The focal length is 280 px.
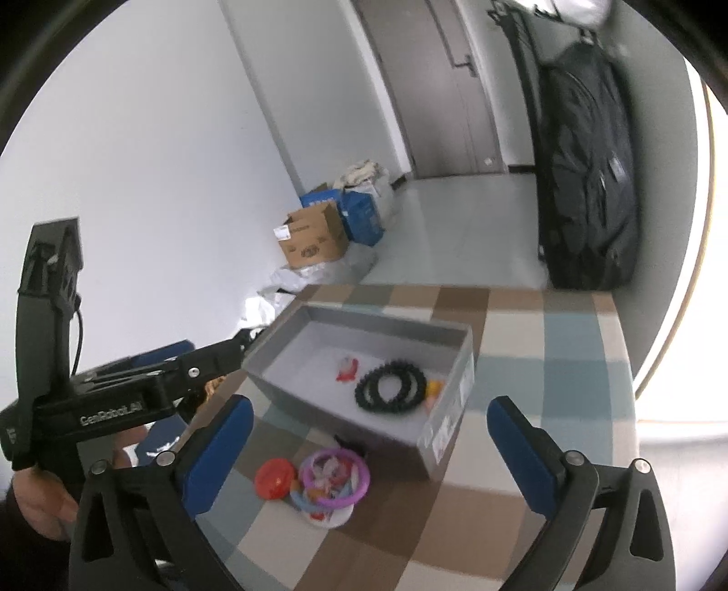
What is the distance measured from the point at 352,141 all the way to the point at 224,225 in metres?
1.191

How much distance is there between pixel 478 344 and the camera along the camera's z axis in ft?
0.859

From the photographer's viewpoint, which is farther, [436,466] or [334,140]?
[334,140]

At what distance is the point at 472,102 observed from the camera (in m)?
1.681

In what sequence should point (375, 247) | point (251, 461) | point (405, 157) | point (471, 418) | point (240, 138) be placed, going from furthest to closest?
1. point (405, 157)
2. point (375, 247)
3. point (240, 138)
4. point (251, 461)
5. point (471, 418)

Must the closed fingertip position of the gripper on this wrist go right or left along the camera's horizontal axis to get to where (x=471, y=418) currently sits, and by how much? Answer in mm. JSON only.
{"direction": "right", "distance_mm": 79}

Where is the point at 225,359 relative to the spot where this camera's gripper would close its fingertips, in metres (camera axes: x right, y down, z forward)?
(-0.085, -0.012, 0.016)

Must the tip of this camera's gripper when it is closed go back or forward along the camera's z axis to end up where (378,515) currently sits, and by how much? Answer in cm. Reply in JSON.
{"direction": "forward", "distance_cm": 3.5}

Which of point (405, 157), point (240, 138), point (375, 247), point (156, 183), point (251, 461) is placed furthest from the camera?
point (405, 157)

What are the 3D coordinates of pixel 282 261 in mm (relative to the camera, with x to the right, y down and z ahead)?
(-433, -269, 1299)

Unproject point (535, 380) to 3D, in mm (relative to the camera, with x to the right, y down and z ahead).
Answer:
(140, 55, 207)

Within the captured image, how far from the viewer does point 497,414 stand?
9.2 cm

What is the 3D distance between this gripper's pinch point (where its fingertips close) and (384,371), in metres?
0.129

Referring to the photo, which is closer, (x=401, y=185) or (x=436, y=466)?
(x=436, y=466)

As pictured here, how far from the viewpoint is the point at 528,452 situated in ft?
0.222

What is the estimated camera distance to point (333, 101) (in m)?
1.461

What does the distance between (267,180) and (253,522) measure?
1336mm

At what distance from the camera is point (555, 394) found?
0.188m

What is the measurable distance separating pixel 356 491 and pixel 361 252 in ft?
3.905

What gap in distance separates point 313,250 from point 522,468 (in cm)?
121.2

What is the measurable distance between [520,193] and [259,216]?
5.350ft

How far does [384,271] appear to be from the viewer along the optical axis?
1277 mm

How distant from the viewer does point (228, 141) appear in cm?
93.2

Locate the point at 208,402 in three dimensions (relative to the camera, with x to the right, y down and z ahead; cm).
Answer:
(-21.1, 11.1, 30.8)

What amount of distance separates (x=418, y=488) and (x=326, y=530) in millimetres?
76

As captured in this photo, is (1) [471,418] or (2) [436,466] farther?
(1) [471,418]

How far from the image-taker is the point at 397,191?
225.4 centimetres
